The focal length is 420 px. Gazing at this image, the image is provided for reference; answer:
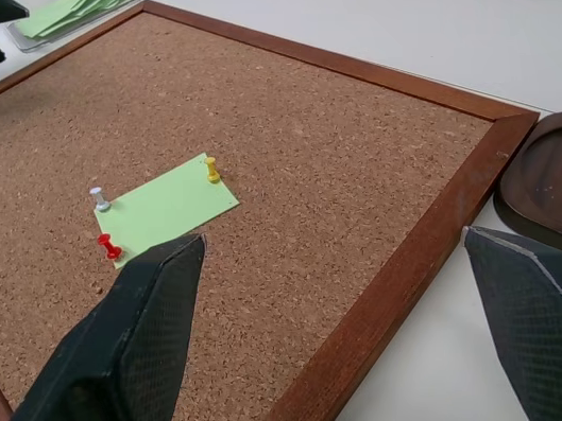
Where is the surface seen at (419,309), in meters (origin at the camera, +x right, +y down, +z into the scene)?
(0.060, 0.043, 0.180)

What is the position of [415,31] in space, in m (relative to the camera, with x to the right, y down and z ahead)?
(0.109, -0.145, 0.330)

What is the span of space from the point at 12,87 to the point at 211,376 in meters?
0.331

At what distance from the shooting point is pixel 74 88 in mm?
343

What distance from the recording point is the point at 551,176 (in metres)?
0.207

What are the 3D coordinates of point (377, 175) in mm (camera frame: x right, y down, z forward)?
(52, -19, 226)

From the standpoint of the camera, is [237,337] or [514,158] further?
[514,158]

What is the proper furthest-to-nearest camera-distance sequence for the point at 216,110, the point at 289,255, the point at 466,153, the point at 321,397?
the point at 216,110
the point at 466,153
the point at 289,255
the point at 321,397

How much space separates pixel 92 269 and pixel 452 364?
6.90 inches

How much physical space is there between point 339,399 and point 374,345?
2.4cm

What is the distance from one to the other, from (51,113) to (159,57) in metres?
0.096

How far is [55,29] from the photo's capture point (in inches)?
17.46

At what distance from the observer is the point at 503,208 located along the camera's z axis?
200mm

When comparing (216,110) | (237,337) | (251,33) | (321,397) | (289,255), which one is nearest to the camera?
(321,397)

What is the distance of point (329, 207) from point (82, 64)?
11.11 inches

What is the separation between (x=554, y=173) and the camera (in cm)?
20.9

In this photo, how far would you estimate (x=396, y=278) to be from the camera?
182mm

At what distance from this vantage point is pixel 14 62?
16.58 inches

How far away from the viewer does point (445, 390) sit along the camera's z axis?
158 mm

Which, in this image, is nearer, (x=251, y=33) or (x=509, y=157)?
(x=509, y=157)

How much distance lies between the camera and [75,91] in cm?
34.0

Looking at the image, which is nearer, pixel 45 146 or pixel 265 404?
pixel 265 404

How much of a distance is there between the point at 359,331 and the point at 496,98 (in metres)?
0.188
